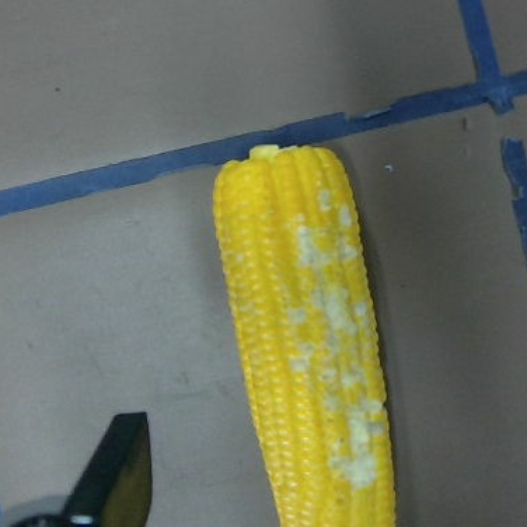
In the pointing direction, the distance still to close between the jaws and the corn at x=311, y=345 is 0.06 meters.
